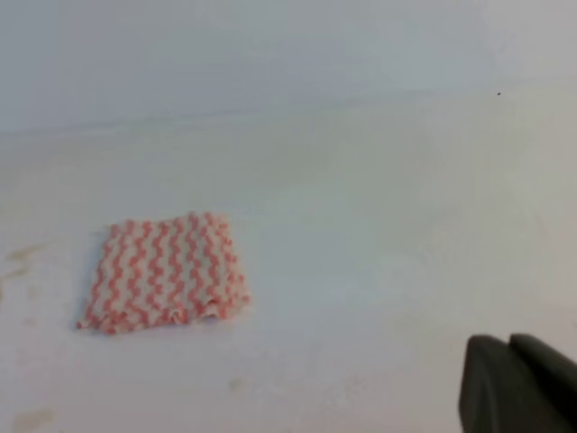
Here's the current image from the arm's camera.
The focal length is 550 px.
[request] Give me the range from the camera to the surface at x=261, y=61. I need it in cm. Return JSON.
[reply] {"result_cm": 52.5}
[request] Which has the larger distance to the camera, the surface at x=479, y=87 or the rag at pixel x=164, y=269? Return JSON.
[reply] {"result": "surface at x=479, y=87"}
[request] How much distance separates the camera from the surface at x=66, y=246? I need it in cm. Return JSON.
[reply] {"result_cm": 39.9}
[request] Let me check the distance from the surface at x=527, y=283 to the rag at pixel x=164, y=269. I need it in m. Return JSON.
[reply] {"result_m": 0.243}
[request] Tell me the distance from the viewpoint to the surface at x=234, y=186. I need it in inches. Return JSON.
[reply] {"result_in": 17.9}
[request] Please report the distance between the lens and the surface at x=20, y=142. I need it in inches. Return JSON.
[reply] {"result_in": 20.2}
